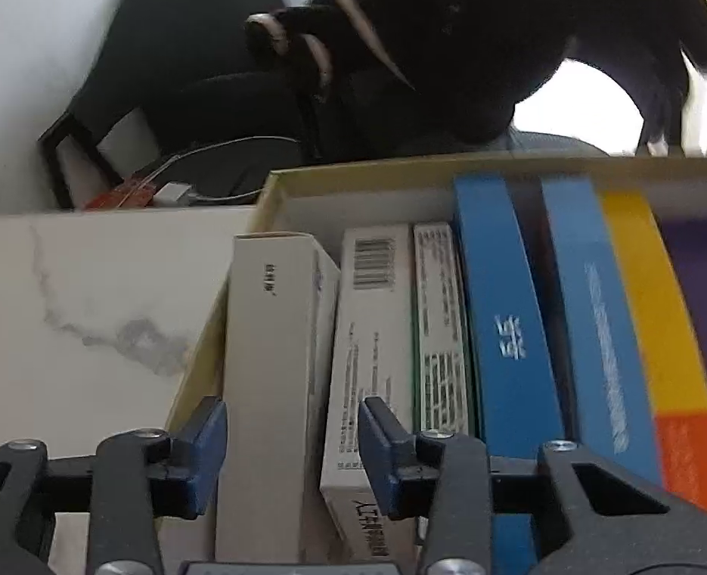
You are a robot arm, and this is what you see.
Taking depth into account, the surface at (234, 347) and the surface at (186, 48) are 37.9 inches apart.
Relative to the camera, the surface at (13, 95) sits at a depth of 33.2 inches.
As far as I can tell, the surface at (186, 48) is 38.5 inches from the camera.
